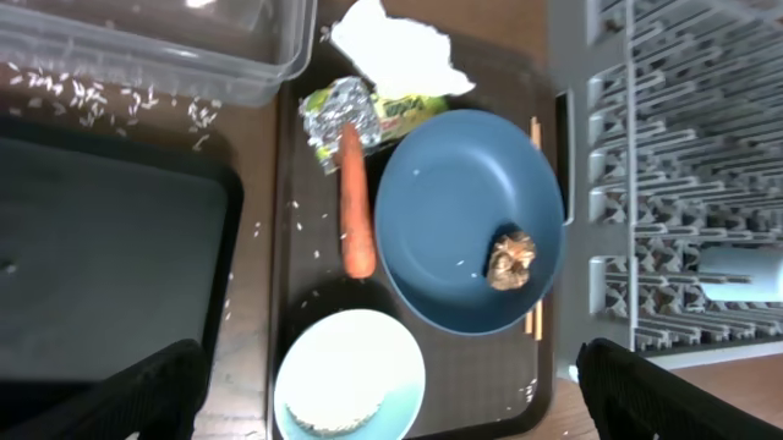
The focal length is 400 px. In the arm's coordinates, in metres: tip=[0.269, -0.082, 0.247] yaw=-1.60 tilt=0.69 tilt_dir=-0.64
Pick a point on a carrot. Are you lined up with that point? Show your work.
Carrot: at (355, 202)
Spot straight below the gripper: (261, 286)
Gap right in the picture ≈ 0.047 m
Gap up in the picture ≈ 0.061 m
Picture right, in the arm's axes = (cos(yaw), sin(yaw)) = (cos(-1.60), sin(-1.60)) = (-0.029, -1.000)
Picture up, in the arm's axes = (-sin(yaw), cos(yaw)) = (1.000, -0.029)
Move = gap right * picture right + gap up * picture up = 0.047 * (-0.029, -1.000) + 0.061 * (1.000, -0.029) = (0.060, -0.049) m
Goal = tip + move = (0.269, -0.082) + (0.060, -0.049) = (0.329, -0.131) m
Distance to move = sqrt(0.060^2 + (-0.049)^2) = 0.077 m
Lined up (within 0.02 m)? 0.077 >= 0.02, so no
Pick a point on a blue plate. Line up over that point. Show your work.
Blue plate: at (469, 188)
Spot straight below the gripper: (261, 286)
Gap right in the picture ≈ 0.198 m
Gap up in the picture ≈ 0.095 m
Picture right, in the arm's axes = (cos(yaw), sin(yaw)) = (cos(-1.60), sin(-1.60)) = (-0.029, -1.000)
Picture up, in the arm's axes = (-sin(yaw), cos(yaw)) = (1.000, -0.029)
Move = gap right * picture right + gap up * picture up = 0.198 * (-0.029, -1.000) + 0.095 * (1.000, -0.029) = (0.089, -0.201) m
Goal = tip + move = (0.269, -0.082) + (0.089, -0.201) = (0.358, -0.283) m
Distance to move = sqrt(0.089^2 + (-0.201)^2) = 0.220 m
Already lined up (within 0.02 m)? 0.220 >= 0.02, so no
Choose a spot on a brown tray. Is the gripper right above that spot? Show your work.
Brown tray: at (482, 367)
Spot straight below the gripper: (261, 286)
Gap right in the picture ≈ 0.219 m
Gap up in the picture ≈ -0.087 m
Picture right, in the arm's axes = (cos(yaw), sin(yaw)) = (cos(-1.60), sin(-1.60)) = (-0.029, -1.000)
Picture up, in the arm's axes = (-sin(yaw), cos(yaw)) = (1.000, -0.029)
Move = gap right * picture right + gap up * picture up = 0.219 * (-0.029, -1.000) + (-0.087) * (1.000, -0.029) = (-0.093, -0.216) m
Goal = tip + move = (0.269, -0.082) + (-0.093, -0.216) = (0.176, -0.298) m
Distance to move = sqrt((-0.093)^2 + (-0.216)^2) = 0.235 m
Lined up (within 0.02 m)? 0.235 >= 0.02, so no
